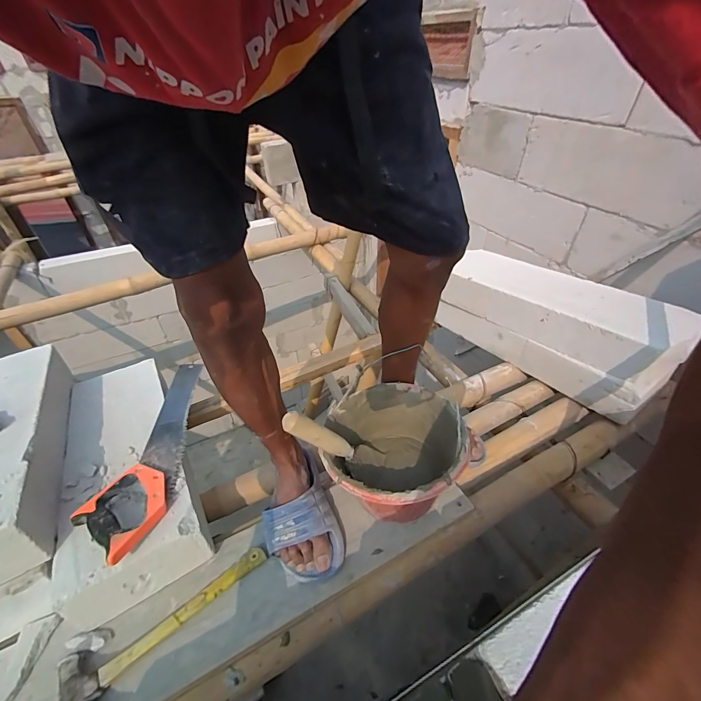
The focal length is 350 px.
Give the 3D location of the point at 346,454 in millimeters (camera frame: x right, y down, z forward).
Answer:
(-6, 171, 573)

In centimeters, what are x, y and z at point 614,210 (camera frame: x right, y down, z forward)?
(75.1, -39.9, 99.1)

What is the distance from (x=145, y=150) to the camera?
299 mm

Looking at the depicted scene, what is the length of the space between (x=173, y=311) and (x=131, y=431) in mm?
1516

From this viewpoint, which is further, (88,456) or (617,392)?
(617,392)

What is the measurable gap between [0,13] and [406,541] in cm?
67.8

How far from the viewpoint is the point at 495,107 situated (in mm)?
1193

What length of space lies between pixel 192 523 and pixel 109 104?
0.550 meters

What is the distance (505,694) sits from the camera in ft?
0.946

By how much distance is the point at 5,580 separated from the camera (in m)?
0.489

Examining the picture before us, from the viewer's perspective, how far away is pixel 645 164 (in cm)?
89.2

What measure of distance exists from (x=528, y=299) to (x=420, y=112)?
58.4 cm

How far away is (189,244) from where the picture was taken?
0.327 metres

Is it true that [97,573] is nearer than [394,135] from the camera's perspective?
No

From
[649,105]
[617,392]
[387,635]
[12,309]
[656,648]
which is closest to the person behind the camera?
[656,648]

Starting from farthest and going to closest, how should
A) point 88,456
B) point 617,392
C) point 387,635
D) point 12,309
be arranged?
point 387,635
point 12,309
point 617,392
point 88,456

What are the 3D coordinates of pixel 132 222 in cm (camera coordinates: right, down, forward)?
(-20.5, -12.0, 32.6)

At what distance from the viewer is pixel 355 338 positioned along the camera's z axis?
105.89 inches

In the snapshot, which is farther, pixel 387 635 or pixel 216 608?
pixel 387 635

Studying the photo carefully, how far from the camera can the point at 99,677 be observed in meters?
0.453

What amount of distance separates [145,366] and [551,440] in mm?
1043

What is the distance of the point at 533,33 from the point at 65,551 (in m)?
1.654

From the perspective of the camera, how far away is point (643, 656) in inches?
3.37
